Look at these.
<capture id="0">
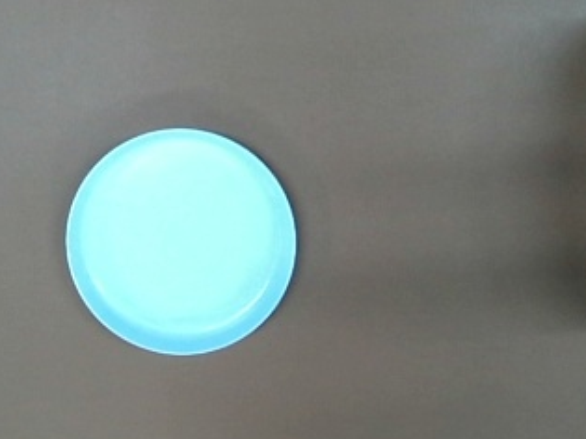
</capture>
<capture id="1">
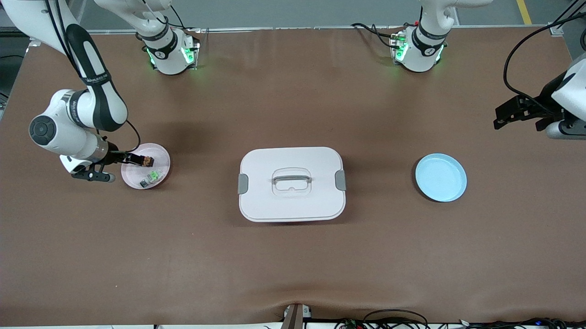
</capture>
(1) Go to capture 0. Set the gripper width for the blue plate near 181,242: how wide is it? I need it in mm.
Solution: 188
